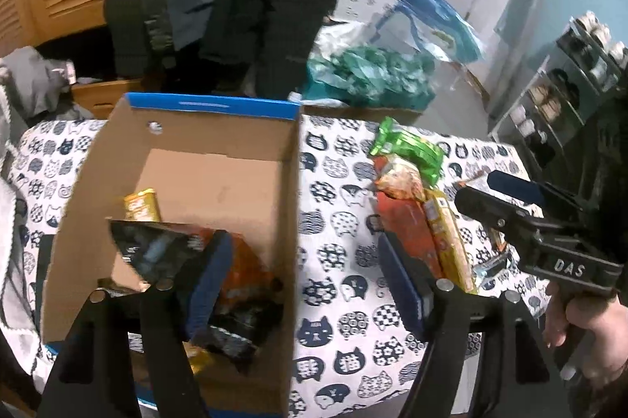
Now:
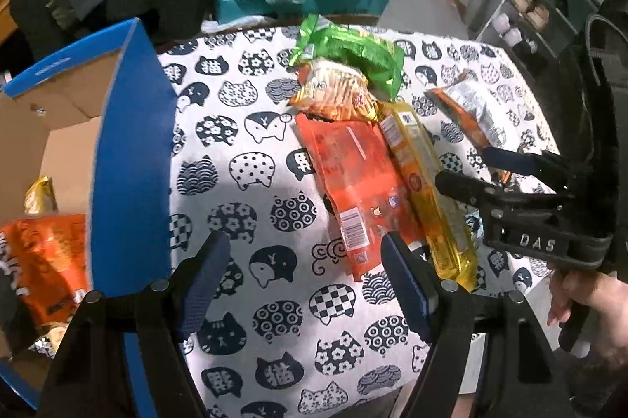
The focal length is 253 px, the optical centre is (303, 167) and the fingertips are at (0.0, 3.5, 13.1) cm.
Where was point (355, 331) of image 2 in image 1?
[399, 336]
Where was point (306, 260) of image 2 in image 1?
[373, 287]
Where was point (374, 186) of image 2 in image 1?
[419, 245]
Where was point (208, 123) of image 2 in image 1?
[318, 186]
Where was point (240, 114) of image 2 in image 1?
[337, 183]
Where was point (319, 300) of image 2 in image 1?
[378, 313]
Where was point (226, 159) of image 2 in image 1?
[329, 213]
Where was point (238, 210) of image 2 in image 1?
[336, 249]
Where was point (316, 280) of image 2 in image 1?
[378, 300]
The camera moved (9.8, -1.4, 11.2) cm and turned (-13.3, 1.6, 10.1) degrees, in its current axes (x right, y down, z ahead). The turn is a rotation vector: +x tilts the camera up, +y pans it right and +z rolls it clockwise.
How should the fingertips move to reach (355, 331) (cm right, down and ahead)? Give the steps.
Match in image 1: (399, 336)
Lens distortion: too large to triangulate
Depth by eye ≈ 17.9 cm
Right of the camera ≈ 4.4 cm
Down from the camera ≈ 14.0 cm
Offset = (right, down, depth) - fingertips = (4.4, 14.0, 17.9) - (0.0, 3.5, 13.1) = (4.4, 10.5, 4.8) cm
Between the fingers? no
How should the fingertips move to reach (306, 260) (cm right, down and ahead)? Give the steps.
Match in image 1: (373, 287)
Lens distortion: too large to triangulate
Depth by eye ≈ 20.6 cm
Right of the camera ≈ 0.2 cm
Down from the camera ≈ 8.0 cm
Offset = (right, down, depth) - fingertips = (0.2, 8.0, 20.6) - (0.0, 3.5, 13.1) = (0.2, 4.5, 7.5) cm
Between the fingers? no
